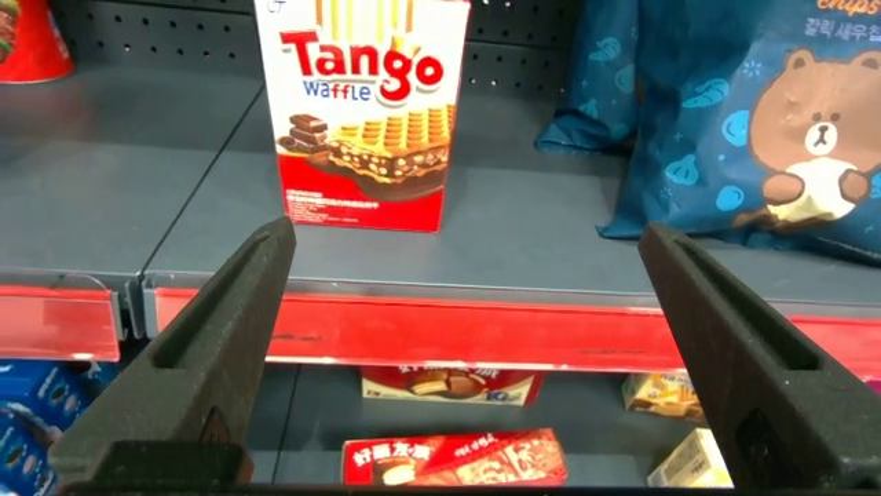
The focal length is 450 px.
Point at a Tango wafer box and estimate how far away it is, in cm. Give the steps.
Location: (366, 117)
Edge pixels: (271, 116), (456, 116)
Size in pixels = 456 - 271 = 185 px
Real size ~ 11.0 cm
Distance from the camera = focal length * real size / size in pixels = 450 * 11.0 / 185 = 26.8 cm
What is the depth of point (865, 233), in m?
0.301
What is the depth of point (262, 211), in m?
0.321
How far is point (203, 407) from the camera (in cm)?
7.4
